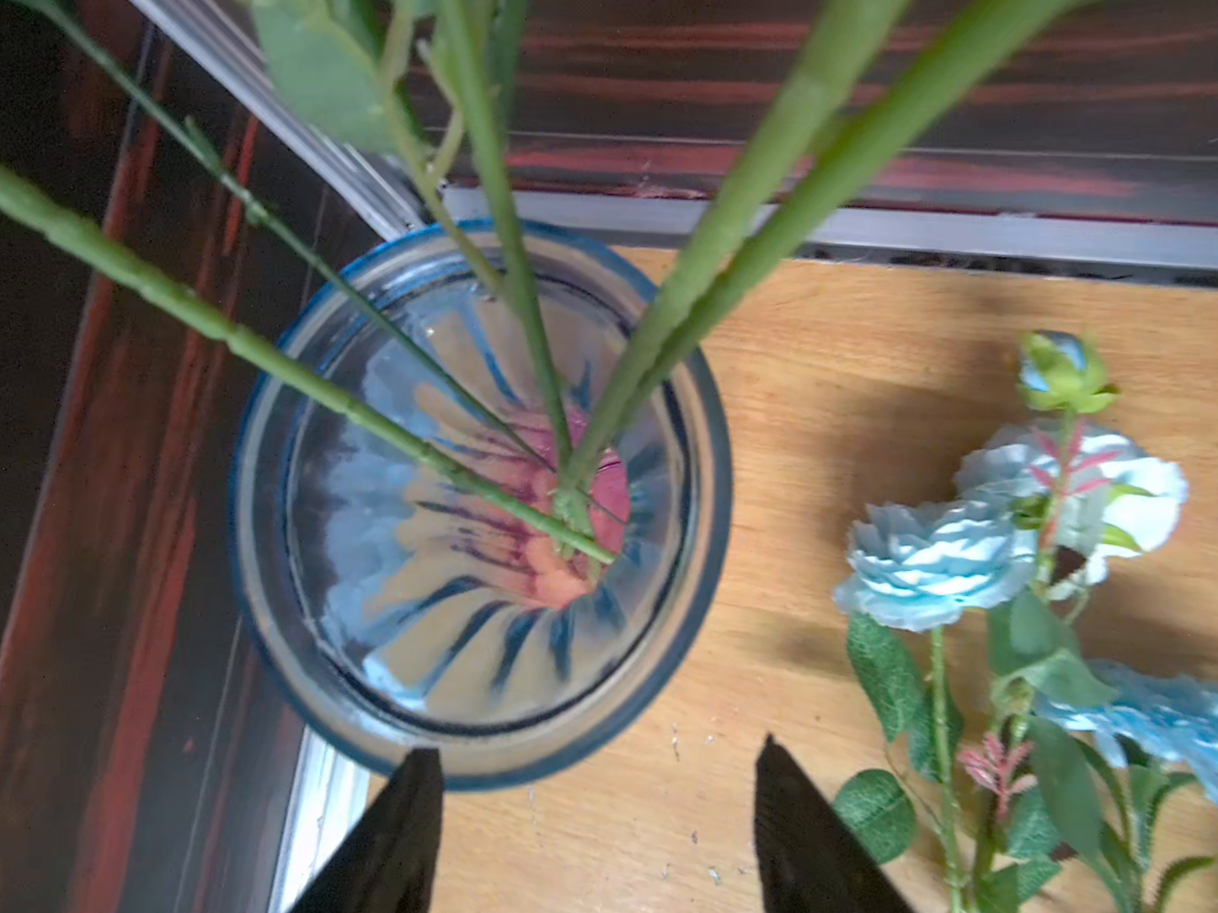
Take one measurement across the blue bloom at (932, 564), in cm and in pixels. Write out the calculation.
Actual size ≈ 4.9 cm
Edges: (929, 504), (937, 626)
Apparent size = √((937 − 929)² + (626 − 504)²) = 122 px
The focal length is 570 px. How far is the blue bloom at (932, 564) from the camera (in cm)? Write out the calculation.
Depth = focal length × actual size / apparent size = 570 × 4.9 / 122 = 22.9 cm
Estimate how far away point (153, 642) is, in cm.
28.5
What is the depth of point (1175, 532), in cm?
26.4
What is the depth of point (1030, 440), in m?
0.238
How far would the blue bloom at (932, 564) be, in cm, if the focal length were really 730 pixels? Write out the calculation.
Depth = focal length × actual size / apparent size = 730 × 4.9 / 122 = 29.3 cm
